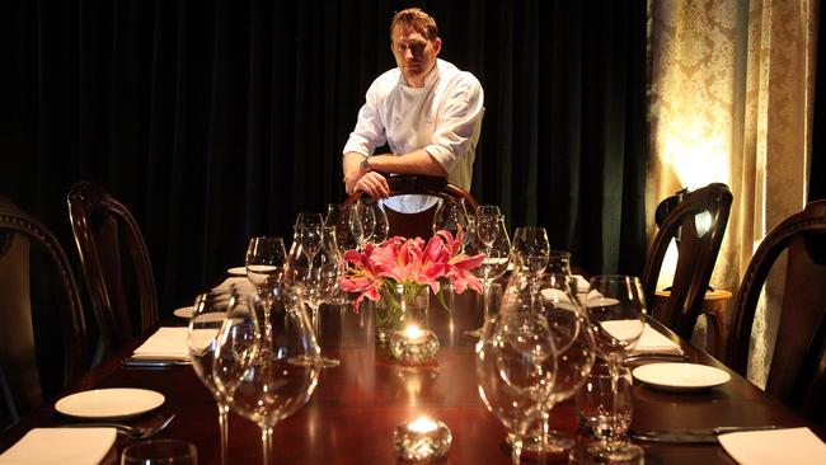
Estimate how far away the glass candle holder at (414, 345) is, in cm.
144.9
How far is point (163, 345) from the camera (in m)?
1.530
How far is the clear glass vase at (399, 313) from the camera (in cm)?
152.3
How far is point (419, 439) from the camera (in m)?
0.999
